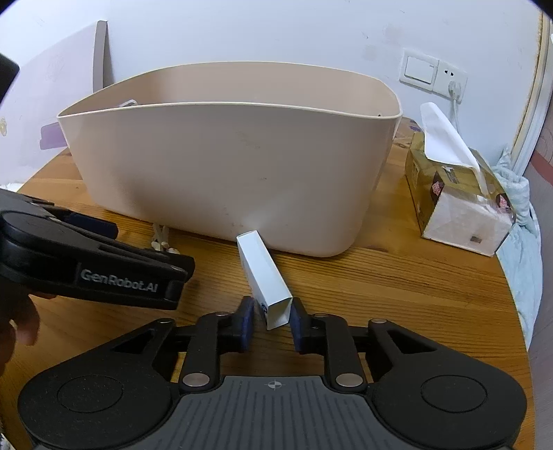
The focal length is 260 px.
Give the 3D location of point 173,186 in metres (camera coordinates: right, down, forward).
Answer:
(-0.070, -0.027, 0.167)

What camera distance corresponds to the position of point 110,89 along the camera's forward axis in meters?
0.229

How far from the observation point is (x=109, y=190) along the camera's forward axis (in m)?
0.196

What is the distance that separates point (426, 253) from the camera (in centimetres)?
20.9

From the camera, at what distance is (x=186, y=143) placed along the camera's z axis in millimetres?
138

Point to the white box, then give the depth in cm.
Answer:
(265, 278), 13.4 cm

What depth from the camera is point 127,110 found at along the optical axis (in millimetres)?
127

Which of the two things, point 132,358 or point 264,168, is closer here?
point 132,358

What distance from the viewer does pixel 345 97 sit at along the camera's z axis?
26.9 centimetres

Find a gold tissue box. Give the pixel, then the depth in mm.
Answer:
(457, 205), 189 mm

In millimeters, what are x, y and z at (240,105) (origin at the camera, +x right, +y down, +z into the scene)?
(-17, -58, 116)

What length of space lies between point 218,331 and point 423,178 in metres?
0.233

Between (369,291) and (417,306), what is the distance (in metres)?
0.041

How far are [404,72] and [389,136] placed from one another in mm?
517

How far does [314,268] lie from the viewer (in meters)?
0.194

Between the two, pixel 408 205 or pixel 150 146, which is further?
pixel 408 205

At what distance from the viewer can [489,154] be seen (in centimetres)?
52.1

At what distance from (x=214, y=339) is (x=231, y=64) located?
317mm

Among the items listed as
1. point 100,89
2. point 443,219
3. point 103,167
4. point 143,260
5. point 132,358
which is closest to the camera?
point 132,358
